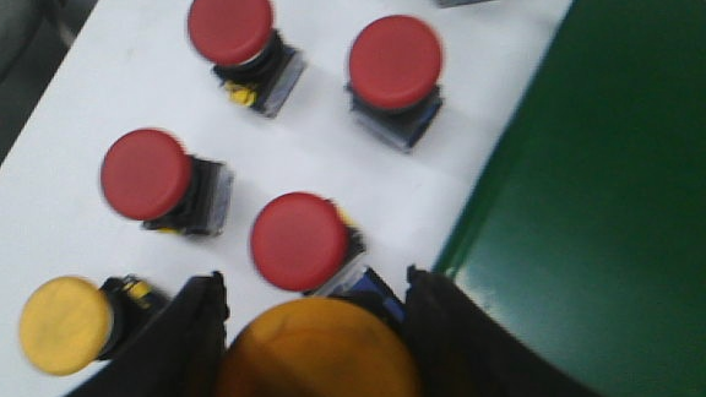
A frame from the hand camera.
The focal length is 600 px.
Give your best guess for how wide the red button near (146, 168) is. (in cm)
3.8 centimetres wide.
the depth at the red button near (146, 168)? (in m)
The camera is 0.246 metres from the red button near (146, 168).
